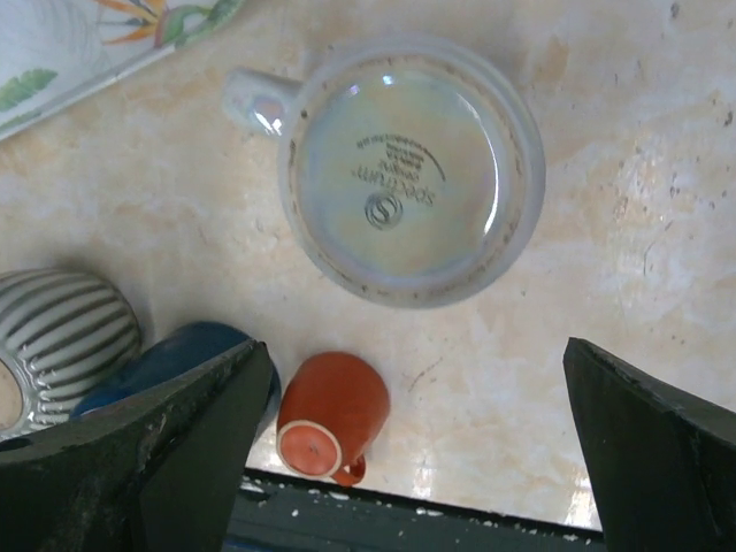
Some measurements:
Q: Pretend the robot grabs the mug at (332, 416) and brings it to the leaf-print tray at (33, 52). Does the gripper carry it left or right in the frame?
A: Left.
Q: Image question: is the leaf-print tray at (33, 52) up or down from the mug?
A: Up.
